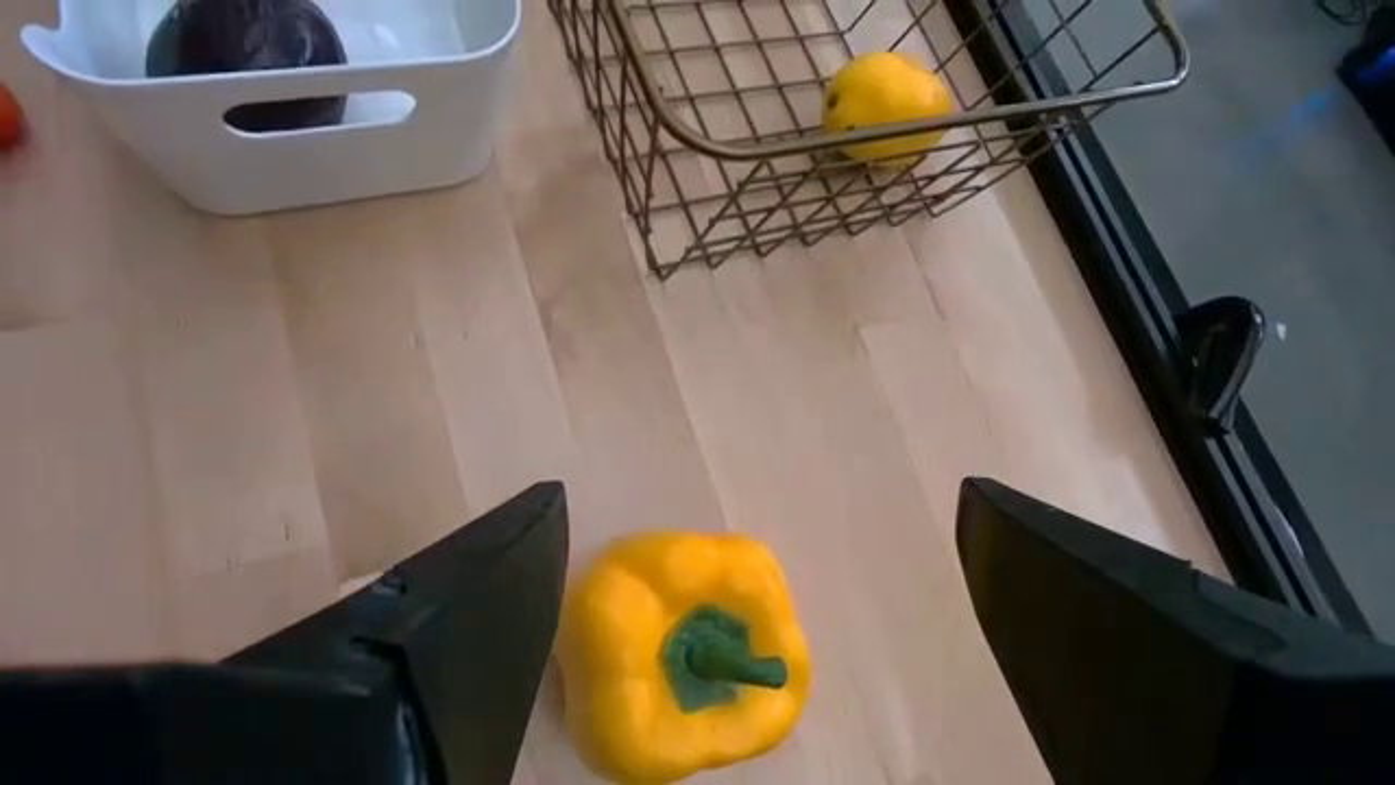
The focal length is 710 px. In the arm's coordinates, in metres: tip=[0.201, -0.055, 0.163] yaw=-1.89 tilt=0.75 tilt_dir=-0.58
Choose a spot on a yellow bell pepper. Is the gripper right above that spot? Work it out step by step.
Yellow bell pepper: pixel (681, 653)
Where the gripper would land: (654, 581)
Gap right in the image ≈ 0.008 m
Gap up in the image ≈ -0.019 m
Image right, in the arm's axes = (cos(yaw), sin(yaw)) = (cos(-1.89), sin(-1.89)) = (-0.314, -0.949)
Image up, in the arm's axes = (-sin(yaw), cos(yaw)) = (0.949, -0.314)
Move = gap right · image right + gap up · image up = 0.008 · (-0.314, -0.949) + (-0.019) · (0.949, -0.314) = (-0.021, -0.002) m
Target = tip + move = (0.201, -0.055) + (-0.021, -0.002) = (0.180, -0.057) m
Length of the move = √((-0.021)² + (-0.002)²) = 0.021 m
Lined up (within 0.02 m)? 0.021 ≥ 0.02, so no
